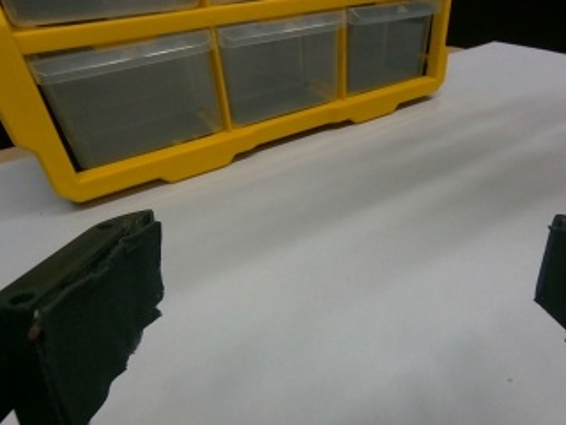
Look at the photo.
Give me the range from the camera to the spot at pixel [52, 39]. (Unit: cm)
24 cm
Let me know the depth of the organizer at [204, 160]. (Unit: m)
0.32 m
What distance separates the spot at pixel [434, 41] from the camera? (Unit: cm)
40 cm
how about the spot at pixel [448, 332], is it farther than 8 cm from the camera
yes
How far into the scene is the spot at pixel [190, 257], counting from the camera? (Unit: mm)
241 mm
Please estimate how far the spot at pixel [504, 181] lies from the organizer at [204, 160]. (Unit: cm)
24 cm
